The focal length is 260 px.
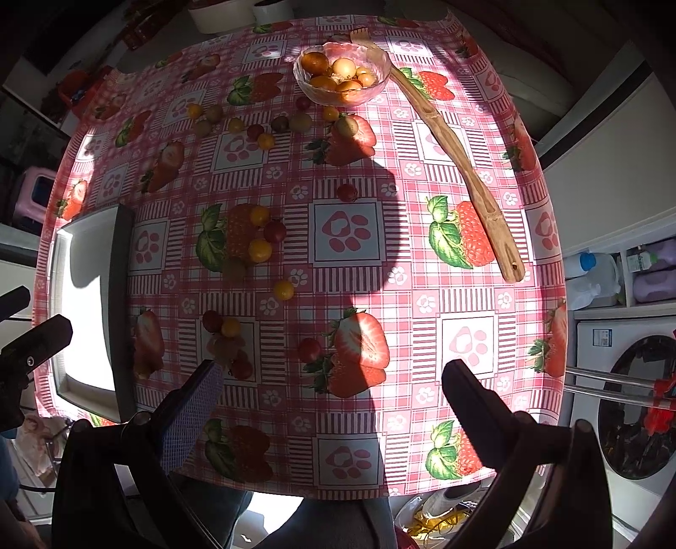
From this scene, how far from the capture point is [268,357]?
0.810 ft

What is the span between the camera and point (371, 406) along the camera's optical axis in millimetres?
236

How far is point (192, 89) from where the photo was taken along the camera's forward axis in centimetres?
29.7

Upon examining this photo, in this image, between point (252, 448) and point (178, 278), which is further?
point (178, 278)

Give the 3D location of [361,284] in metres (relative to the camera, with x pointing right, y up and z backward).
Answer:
(0.028, 0.003, -0.250)

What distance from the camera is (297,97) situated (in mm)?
282

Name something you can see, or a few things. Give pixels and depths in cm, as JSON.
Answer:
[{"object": "wooden spatula", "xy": [461, 156], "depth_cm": 25.1}]

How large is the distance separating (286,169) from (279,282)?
0.131m

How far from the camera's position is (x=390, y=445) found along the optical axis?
230mm

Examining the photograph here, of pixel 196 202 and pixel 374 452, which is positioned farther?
pixel 196 202

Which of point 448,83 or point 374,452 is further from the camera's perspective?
point 448,83

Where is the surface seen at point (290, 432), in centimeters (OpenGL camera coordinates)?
(-4.2, -14.9, -23.7)

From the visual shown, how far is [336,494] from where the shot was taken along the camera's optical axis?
22.4 centimetres

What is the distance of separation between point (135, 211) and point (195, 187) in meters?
0.108

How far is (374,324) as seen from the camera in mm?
245

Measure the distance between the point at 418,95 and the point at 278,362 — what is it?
0.374m

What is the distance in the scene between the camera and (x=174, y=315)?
0.257 meters

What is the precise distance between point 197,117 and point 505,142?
1.422ft
